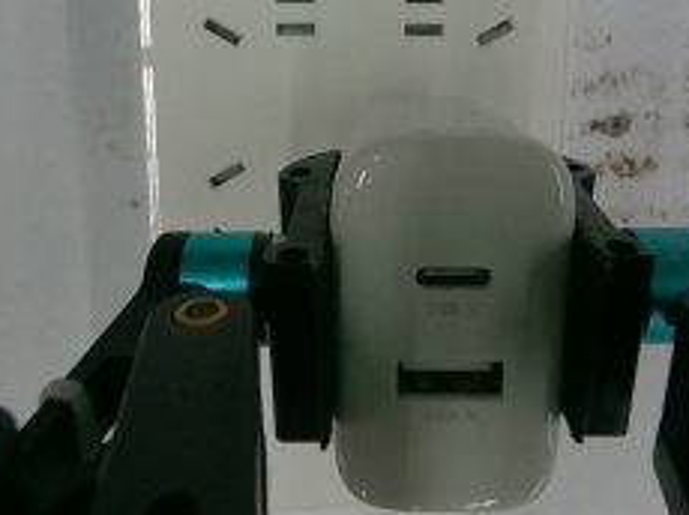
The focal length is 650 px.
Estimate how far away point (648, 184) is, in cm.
16.6
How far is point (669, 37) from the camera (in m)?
0.159
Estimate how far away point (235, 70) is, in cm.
12.8
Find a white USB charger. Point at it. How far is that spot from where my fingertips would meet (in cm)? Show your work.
Where the fingertips would meet: pixel (412, 217), depth: about 11.2 cm
White USB charger: pixel (453, 333), depth: about 8.3 cm
Forward = object depth - fingertip depth = 8.3 - 11.2 = -2.9 cm
Right of the fingertips: about 0.3 cm
Down from the fingertips: about 1.3 cm
Distance = sqrt(forward^2 + right^2 + down^2) = sqrt((-2.9)^2 + 0.3^2 + 1.3^2) = 3.2 cm
